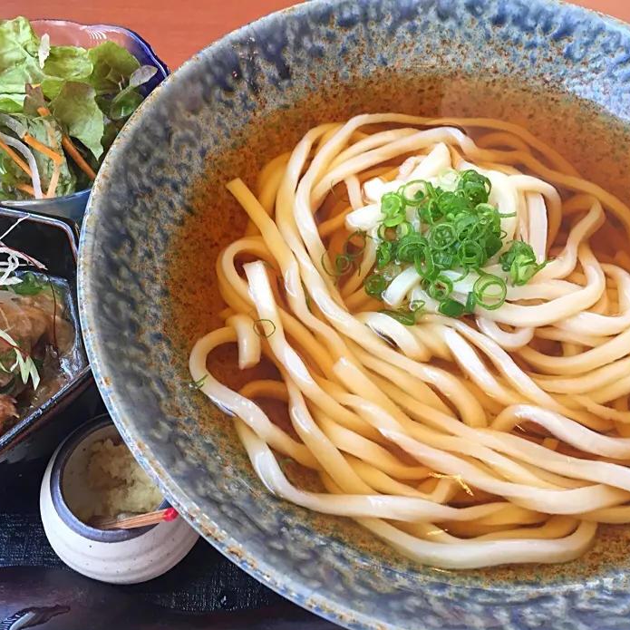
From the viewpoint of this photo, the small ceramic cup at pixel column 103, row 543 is 32.5 centimeters away.
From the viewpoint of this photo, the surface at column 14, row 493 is 35.8 centimeters away.
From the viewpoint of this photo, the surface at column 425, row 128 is 40.1 centimeters away.
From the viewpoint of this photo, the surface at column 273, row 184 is 37.5 centimeters away.
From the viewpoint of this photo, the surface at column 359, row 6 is 37.0 centimeters away.
